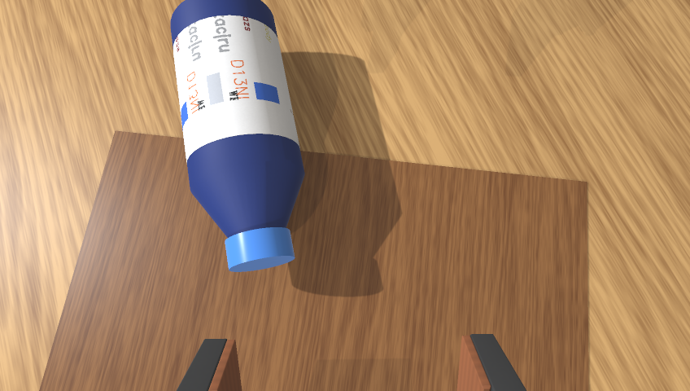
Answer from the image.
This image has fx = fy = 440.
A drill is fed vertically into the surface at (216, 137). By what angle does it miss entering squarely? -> 11°
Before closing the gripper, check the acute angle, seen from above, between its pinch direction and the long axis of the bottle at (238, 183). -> 79°
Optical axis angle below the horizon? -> 74°
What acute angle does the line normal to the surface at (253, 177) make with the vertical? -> 33°
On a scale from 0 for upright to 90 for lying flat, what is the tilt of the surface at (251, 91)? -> 63°
